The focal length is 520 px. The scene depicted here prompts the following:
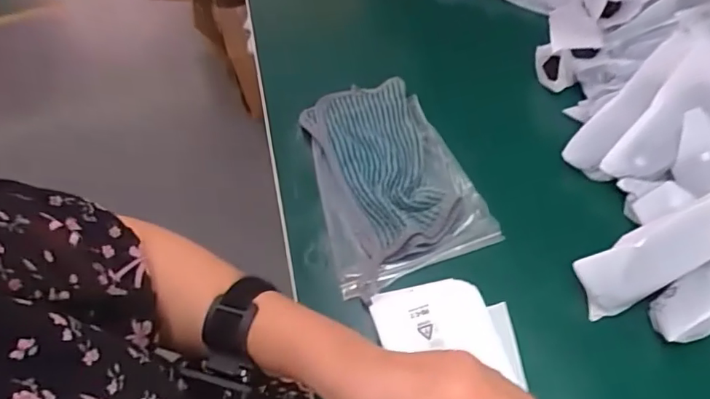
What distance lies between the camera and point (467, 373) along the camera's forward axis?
305mm

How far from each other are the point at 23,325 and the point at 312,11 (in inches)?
58.05

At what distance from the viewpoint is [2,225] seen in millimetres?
265

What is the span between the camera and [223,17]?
145.5cm

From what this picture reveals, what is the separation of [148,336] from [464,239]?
25.9cm

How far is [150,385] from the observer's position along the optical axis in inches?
10.93

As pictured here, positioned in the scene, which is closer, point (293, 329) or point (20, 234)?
point (20, 234)

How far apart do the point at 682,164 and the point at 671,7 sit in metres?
0.20

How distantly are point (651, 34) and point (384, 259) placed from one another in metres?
0.38

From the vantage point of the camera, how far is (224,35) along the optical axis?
1466mm

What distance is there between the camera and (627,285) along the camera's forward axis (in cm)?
38.3

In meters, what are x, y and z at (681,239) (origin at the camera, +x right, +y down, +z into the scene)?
(0.249, 0.031, 0.383)

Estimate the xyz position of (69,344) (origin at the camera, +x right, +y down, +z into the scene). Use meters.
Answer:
(-0.128, 0.066, 0.247)

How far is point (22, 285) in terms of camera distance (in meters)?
0.26

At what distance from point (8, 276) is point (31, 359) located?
4.2cm

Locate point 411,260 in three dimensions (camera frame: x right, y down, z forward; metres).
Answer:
(0.049, 0.053, 0.451)

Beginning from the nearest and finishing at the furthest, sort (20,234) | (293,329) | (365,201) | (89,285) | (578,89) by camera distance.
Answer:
(20,234)
(89,285)
(293,329)
(365,201)
(578,89)

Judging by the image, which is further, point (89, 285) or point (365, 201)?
point (365, 201)

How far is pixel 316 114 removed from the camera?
55.7 centimetres

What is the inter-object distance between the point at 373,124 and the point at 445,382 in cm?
30.4

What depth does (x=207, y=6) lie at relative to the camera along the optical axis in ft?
5.08

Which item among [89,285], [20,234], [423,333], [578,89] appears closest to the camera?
[20,234]

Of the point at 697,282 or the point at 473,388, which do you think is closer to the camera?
the point at 473,388
